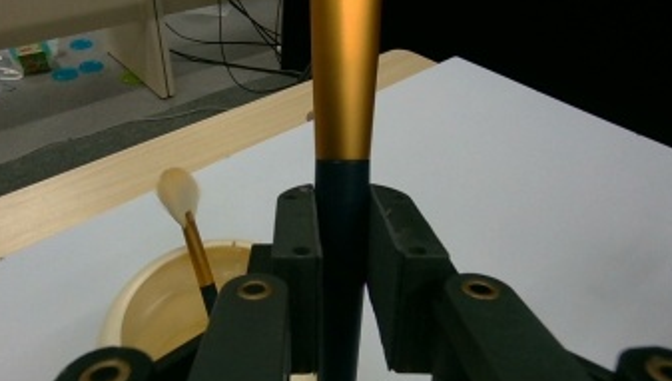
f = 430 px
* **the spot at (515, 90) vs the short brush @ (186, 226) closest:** The short brush @ (186, 226).
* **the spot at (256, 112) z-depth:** 51.5 cm.
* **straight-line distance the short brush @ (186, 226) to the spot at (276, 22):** 175.2 cm.
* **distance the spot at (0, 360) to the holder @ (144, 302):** 13.4 cm.
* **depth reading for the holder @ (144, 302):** 19.4 cm.
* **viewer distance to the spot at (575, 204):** 42.7 cm.
